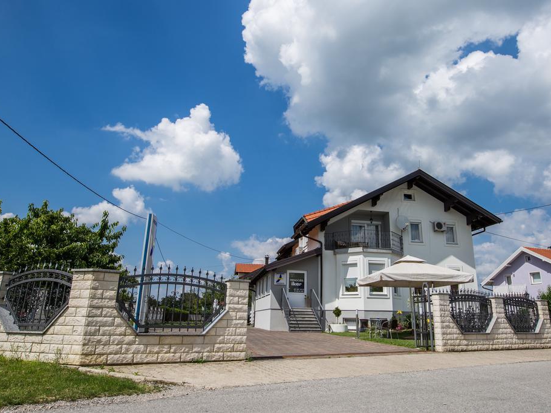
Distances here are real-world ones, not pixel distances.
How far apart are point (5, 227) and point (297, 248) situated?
56.2 feet

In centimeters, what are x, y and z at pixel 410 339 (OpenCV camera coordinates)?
(486, 480, 1416)

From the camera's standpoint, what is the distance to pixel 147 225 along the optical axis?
32.2 ft

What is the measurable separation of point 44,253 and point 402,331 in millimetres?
15593

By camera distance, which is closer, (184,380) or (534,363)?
(184,380)

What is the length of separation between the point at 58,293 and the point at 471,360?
9428 mm

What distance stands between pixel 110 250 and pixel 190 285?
14.0 metres

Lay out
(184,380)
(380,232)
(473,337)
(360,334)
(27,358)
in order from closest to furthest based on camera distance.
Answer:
(184,380) < (27,358) < (473,337) < (360,334) < (380,232)

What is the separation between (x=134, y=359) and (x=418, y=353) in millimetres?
7191

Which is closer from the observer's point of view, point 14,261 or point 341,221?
point 14,261

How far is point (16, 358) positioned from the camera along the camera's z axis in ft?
23.8

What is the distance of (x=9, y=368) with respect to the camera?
6.21 m

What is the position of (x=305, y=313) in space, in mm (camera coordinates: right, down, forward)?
(1526, 5550, 20152)

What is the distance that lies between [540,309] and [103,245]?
19.1 metres

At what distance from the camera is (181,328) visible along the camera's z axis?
786 centimetres

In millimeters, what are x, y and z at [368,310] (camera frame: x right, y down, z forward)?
(4699, 5301, 19911)

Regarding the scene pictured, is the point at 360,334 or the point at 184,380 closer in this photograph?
the point at 184,380

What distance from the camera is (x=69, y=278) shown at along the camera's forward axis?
761 centimetres

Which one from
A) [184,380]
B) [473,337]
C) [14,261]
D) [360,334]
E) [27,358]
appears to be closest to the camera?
[184,380]

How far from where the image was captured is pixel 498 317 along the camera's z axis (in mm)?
12068

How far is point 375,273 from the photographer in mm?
13162

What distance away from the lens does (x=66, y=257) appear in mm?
17986

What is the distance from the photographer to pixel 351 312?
20.2m
